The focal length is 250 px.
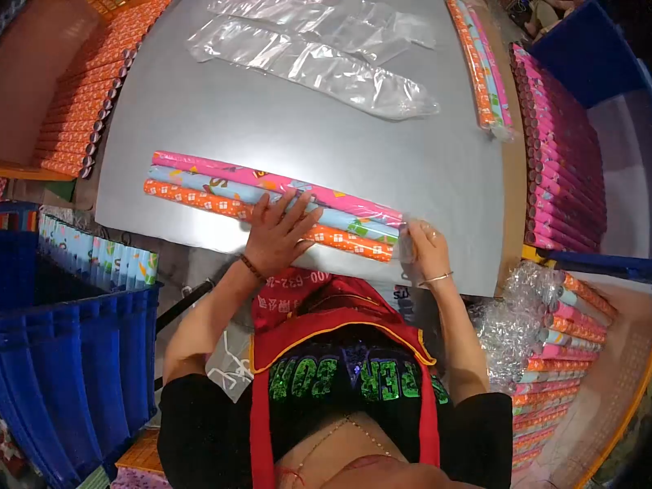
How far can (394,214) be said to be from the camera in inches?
15.18

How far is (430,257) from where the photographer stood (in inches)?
13.73

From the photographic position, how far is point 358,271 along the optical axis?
444 millimetres

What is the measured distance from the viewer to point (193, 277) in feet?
3.197

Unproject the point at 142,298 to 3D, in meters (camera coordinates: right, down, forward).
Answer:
(-0.407, 0.122, 0.439)

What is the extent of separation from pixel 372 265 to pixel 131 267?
1.818 ft

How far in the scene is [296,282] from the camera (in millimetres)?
502

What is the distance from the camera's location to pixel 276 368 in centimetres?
24.7

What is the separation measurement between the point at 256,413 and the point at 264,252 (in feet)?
0.771

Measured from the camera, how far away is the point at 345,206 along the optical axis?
38.9 centimetres

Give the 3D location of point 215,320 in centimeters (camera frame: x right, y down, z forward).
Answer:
(-16.8, 11.7, 34.6)

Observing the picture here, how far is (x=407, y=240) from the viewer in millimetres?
389

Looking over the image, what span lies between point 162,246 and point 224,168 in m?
0.822

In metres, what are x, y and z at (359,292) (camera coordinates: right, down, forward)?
(0.073, 0.105, 0.537)

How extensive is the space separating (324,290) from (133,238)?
3.323 feet

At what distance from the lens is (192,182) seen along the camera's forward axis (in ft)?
1.266
